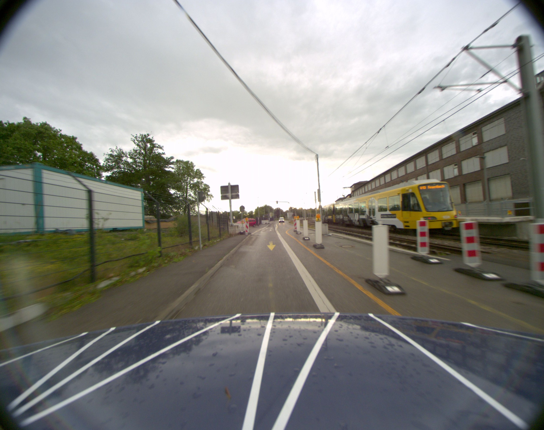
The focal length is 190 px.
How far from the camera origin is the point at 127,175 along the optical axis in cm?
4705

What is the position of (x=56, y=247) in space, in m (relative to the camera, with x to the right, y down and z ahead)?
(-6.80, 0.96, 6.01)

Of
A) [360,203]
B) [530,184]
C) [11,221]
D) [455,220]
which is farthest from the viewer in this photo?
[360,203]

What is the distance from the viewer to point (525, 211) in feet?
34.9

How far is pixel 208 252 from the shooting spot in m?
9.39

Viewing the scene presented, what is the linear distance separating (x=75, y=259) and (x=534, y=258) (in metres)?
10.6

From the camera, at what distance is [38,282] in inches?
154

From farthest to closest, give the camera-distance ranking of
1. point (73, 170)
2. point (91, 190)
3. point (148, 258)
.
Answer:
point (73, 170), point (91, 190), point (148, 258)

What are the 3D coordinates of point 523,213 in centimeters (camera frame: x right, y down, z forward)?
(1406, -23, 1074)

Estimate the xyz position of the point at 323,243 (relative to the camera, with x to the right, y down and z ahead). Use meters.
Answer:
(3.03, 1.56, 11.42)

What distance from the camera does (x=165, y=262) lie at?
268 inches

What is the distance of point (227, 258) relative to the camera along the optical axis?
752 centimetres

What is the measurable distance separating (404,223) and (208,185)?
191 ft

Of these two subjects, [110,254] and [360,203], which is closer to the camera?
[110,254]

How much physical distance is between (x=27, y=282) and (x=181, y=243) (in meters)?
5.86

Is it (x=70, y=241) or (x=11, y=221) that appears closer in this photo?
(x=70, y=241)

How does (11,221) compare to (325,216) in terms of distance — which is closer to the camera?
(11,221)

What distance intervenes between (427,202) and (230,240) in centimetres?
1416

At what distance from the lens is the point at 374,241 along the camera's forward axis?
393 centimetres

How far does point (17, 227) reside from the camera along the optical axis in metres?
7.42

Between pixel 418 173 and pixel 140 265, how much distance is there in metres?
60.1

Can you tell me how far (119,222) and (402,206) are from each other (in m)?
18.7

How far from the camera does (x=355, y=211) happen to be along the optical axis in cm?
2276
